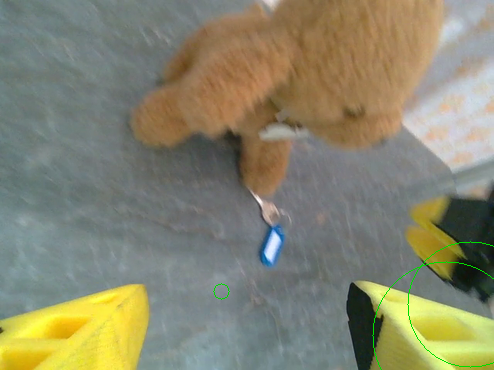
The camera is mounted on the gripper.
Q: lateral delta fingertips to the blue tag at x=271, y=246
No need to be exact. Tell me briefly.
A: Best guess: 25mm to the right.
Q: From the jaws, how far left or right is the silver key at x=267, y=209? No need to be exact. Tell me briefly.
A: Looks like 22mm to the right.
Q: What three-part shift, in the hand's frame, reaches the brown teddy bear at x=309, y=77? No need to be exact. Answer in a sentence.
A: That's 35mm to the right, 52mm up and 115mm forward.
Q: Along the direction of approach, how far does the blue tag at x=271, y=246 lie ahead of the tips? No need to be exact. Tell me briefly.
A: 188mm in the pointing direction.
